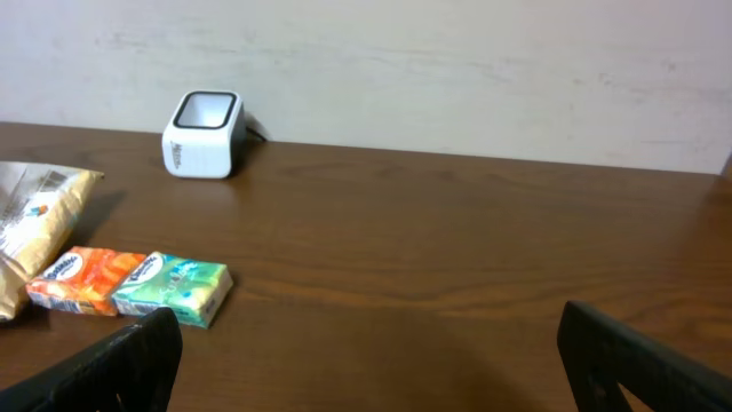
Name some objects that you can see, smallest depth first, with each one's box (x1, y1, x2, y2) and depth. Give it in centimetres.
green tissue pack: [112, 252, 232, 328]; 28.2 cm
plastic snack bag: [26, 247, 145, 316]; 28.8 cm
plastic snack bag: [0, 161, 103, 320]; 34.5 cm
white cube device: [162, 92, 246, 179]; 46.6 cm

